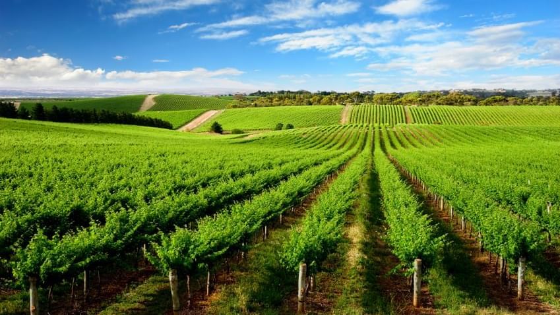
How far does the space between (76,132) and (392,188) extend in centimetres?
5803

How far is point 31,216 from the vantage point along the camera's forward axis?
46.8ft

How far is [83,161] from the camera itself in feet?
113

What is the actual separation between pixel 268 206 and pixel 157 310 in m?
7.58

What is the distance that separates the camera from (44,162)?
105 ft

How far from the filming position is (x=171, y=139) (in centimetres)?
6800

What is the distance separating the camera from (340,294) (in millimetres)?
11672

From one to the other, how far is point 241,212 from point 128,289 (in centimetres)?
555

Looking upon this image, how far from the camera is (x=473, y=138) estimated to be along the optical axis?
74.6m

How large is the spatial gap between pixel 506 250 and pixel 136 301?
1256 cm

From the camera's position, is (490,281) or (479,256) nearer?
(490,281)

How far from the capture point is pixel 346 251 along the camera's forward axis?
1543 cm

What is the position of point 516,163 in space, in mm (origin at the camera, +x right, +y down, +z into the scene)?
(27930, 661, 39875)

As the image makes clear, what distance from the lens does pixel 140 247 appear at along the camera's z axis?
540 inches

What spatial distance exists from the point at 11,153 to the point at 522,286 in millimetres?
43629

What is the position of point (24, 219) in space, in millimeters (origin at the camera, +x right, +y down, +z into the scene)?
(-10300, 2515, 13641)

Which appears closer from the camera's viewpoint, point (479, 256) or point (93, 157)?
point (479, 256)

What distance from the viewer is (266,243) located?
650 inches

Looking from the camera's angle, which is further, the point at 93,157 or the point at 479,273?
the point at 93,157

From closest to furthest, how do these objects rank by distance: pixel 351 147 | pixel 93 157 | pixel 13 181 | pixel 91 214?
pixel 91 214 < pixel 13 181 < pixel 93 157 < pixel 351 147

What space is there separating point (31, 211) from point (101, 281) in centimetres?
619

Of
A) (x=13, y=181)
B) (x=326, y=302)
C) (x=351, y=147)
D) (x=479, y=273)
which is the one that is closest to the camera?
(x=326, y=302)

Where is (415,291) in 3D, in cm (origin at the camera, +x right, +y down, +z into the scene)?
(430, 427, 1076)
